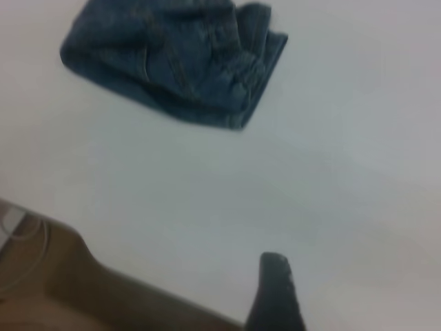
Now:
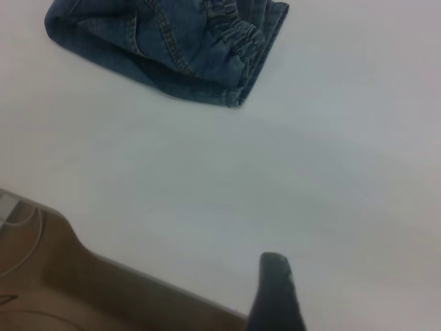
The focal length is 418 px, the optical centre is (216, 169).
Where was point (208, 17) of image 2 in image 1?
[212, 48]
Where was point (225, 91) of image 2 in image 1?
[229, 115]
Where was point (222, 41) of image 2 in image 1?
[226, 70]
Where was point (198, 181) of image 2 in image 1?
[204, 200]
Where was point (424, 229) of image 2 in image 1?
[413, 246]
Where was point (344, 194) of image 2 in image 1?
[339, 213]
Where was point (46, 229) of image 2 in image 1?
[50, 243]
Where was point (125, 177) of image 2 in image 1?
[136, 197]
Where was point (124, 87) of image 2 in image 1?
[134, 112]
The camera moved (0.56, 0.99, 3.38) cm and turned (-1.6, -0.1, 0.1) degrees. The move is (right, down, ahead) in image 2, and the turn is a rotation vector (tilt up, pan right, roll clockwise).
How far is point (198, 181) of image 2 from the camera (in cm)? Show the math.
In image 1: (204, 200)
Lens distortion: small
With the camera's turn undone = (204, 200) rotated by (1.6, 0.1, -0.1) degrees = (205, 188)
Parallax in x = 205 - 198 = 7 px, too small to triangulate
Depth by eye ≈ 44.6 cm
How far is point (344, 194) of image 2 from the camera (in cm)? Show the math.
In image 1: (339, 213)
Lens distortion: small
With the camera's turn undone = (339, 213) rotated by (1.6, 0.1, -0.1) degrees = (340, 201)
Parallax in y = 201 - 194 = 7 px, too small to triangulate
Depth by eye ≈ 43.8 cm
